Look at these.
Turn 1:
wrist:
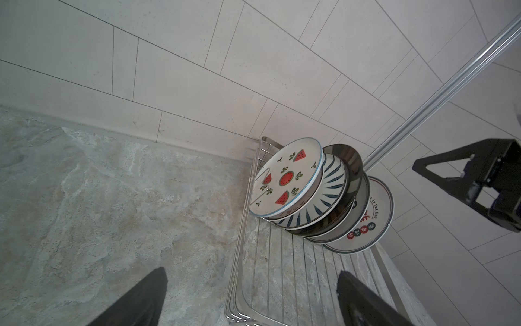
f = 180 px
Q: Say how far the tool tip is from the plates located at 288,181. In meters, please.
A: 0.313 meters.
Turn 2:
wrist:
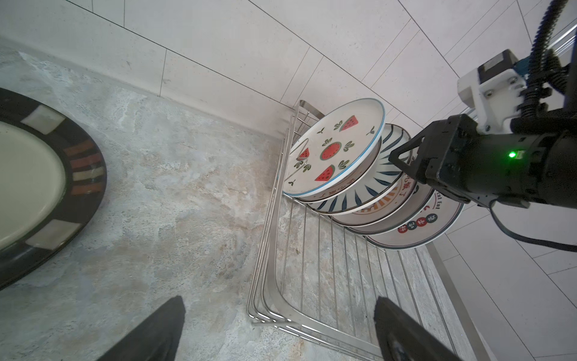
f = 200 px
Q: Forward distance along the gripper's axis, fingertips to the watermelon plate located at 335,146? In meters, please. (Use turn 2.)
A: 0.273 meters.
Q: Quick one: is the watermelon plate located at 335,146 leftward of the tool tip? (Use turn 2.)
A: No.
